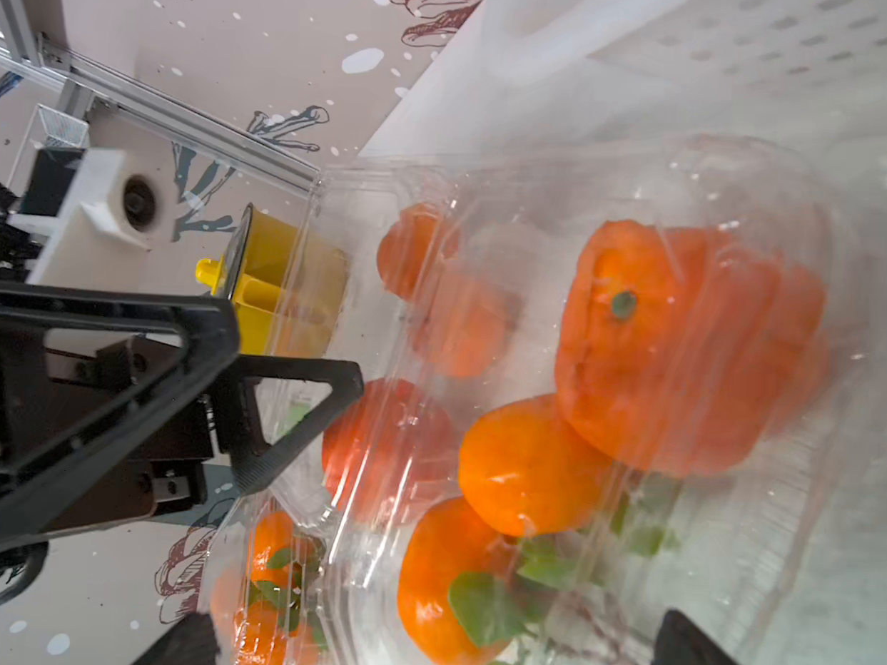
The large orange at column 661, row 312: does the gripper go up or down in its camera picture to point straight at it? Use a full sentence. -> In the wrist camera frame, the gripper points at the large orange at column 661, row 312 by going up.
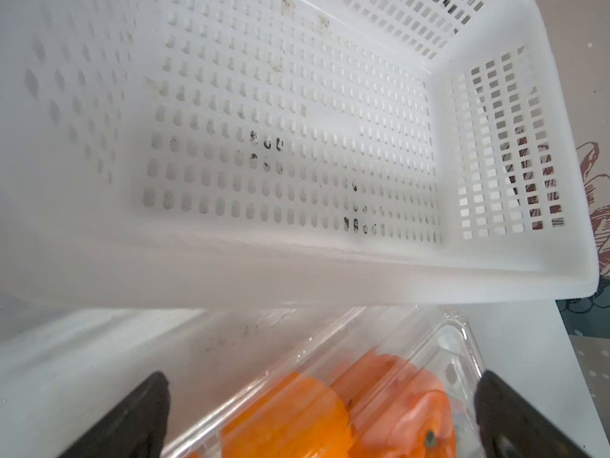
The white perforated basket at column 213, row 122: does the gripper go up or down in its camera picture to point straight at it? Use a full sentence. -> In the wrist camera frame, the gripper points at the white perforated basket by going up.
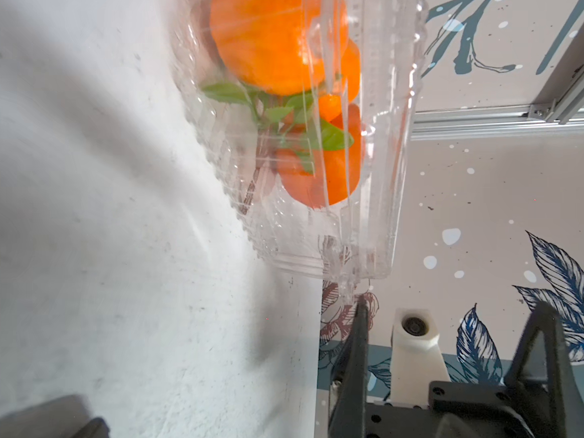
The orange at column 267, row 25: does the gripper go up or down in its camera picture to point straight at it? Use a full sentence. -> In the wrist camera frame, the gripper points at the orange at column 267, row 25 by going up.
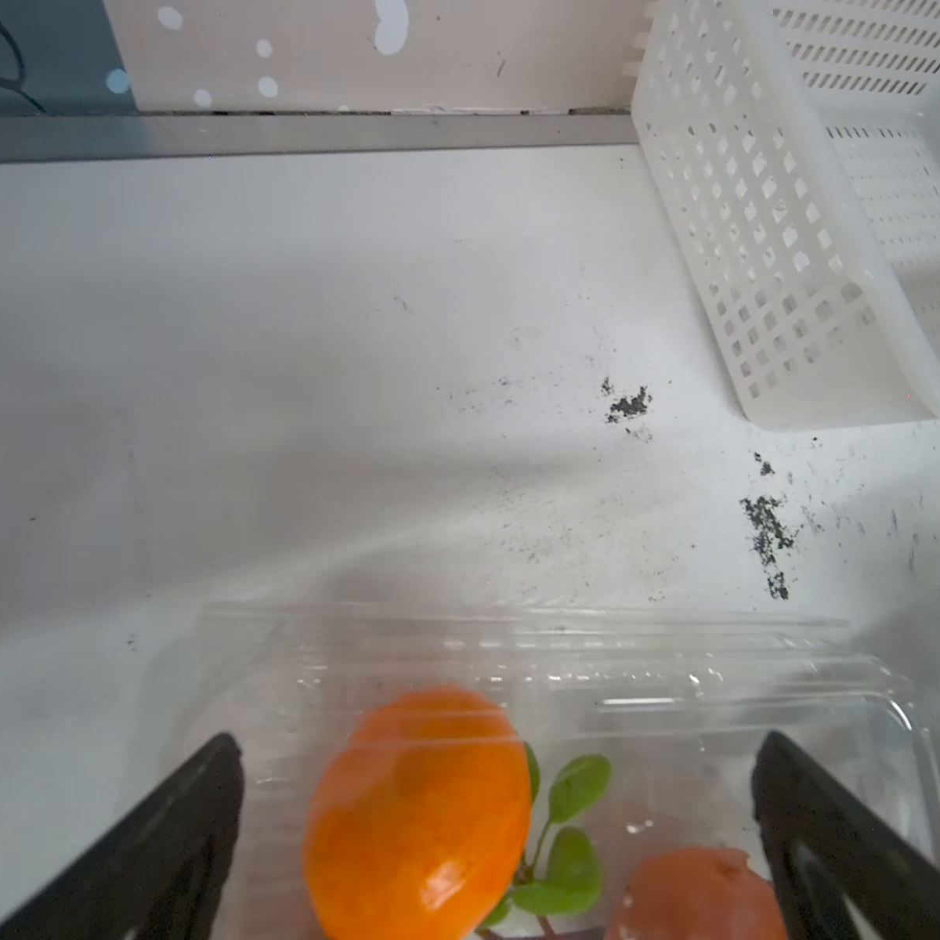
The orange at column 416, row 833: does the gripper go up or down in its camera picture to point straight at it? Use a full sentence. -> In the wrist camera frame, the gripper points at the orange at column 416, row 833 by going down.
